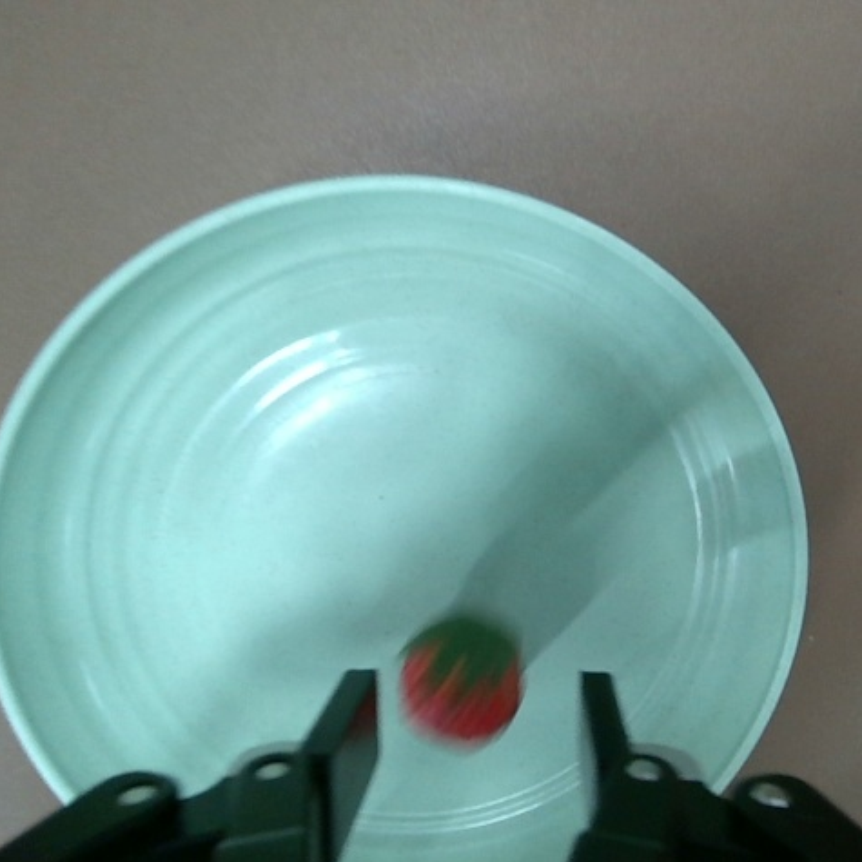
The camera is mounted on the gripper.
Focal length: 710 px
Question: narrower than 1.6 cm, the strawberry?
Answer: no

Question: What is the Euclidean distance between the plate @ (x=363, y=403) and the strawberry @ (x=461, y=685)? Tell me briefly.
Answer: Close to 7.4 cm.

